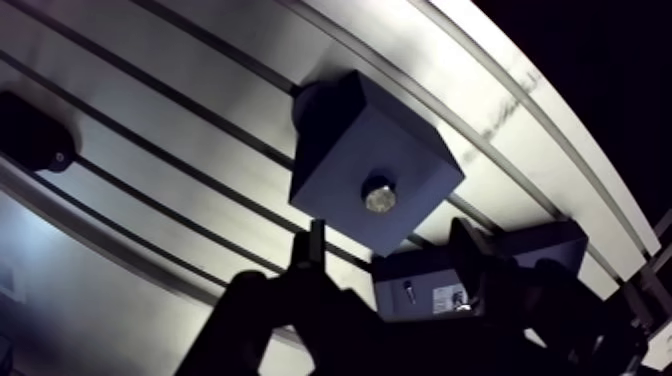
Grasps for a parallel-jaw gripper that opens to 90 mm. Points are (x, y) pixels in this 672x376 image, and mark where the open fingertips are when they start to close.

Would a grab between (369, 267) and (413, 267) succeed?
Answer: No

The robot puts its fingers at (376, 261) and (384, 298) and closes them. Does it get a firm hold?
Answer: Yes

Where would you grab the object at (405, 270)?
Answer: [[383, 247], [417, 280]]

